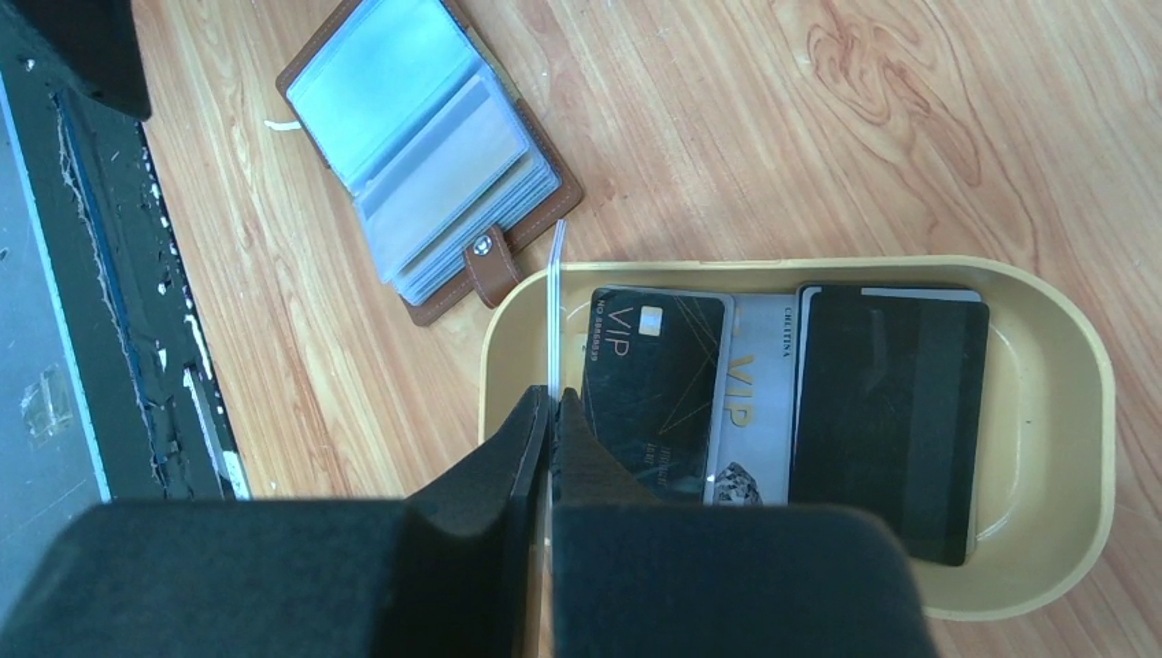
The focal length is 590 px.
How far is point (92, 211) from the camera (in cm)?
40.0
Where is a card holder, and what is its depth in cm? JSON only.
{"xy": [562, 199], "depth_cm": 25.5}
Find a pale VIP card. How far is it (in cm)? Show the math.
Pixel: (748, 469)
Endpoints: (722, 397), (792, 401)
Size in the image = sqrt((792 - 722)**2 + (401 - 397)**2) = 70 px
True size ~ 2.5 cm
Distance = focal length * true size / size in the image = 590 * 2.5 / 70 = 21.1 cm
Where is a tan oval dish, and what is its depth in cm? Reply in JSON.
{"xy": [1047, 405], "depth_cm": 18.1}
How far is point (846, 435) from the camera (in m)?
0.202
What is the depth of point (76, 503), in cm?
39.6
